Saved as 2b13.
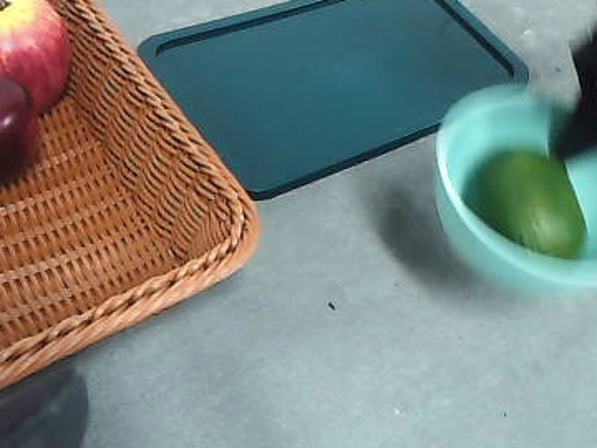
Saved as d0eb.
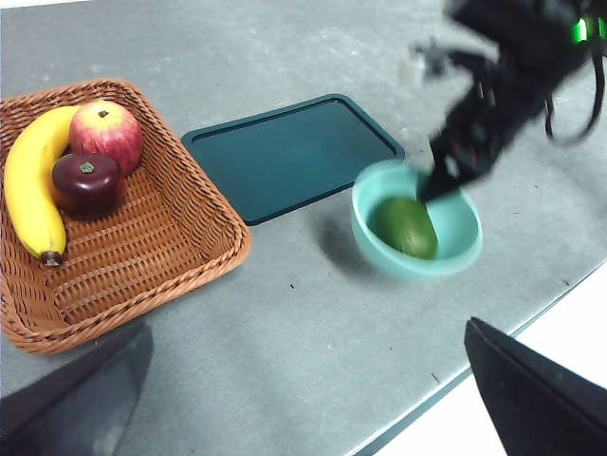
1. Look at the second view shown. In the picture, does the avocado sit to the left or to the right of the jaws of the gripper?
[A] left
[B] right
[B]
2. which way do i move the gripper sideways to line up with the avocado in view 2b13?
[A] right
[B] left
[A]
